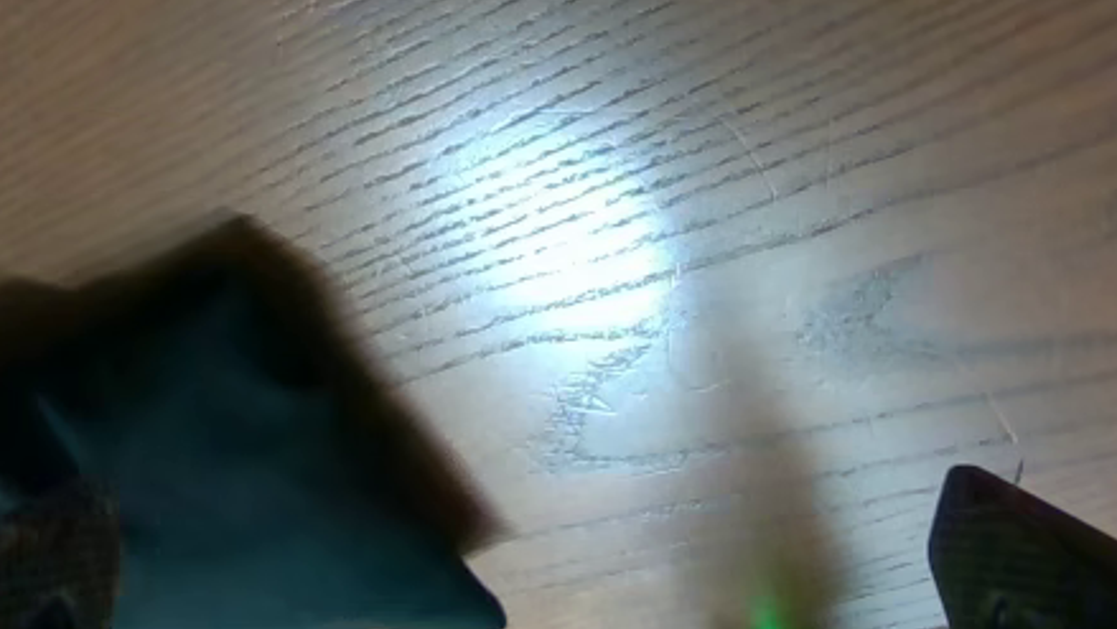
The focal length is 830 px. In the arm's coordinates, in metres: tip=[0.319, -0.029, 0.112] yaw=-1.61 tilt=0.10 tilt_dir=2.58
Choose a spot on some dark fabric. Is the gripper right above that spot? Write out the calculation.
Dark fabric: at (179, 406)
Going straight down, the gripper lands at: (549, 126)
Offset right in the picture ≈ -0.098 m
Offset up in the picture ≈ -0.075 m
Picture right, in the arm's axes = (cos(yaw), sin(yaw)) = (cos(-1.61), sin(-1.61)) = (-0.039, -0.999)
Picture up, in the arm's axes = (-sin(yaw), cos(yaw)) = (0.999, -0.039)
Move = offset right × picture right + offset up × picture up = -0.098 × (-0.039, -0.999) + (-0.075) × (0.999, -0.039) = (-0.071, 0.101) m
Target = tip + move = (0.319, -0.029) + (-0.071, 0.101) = (0.248, 0.072) m
Distance to move = √((-0.071)² + 0.101²) = 0.123 m
Lined up (within 0.02 m)? 0.123 ≥ 0.02, so no
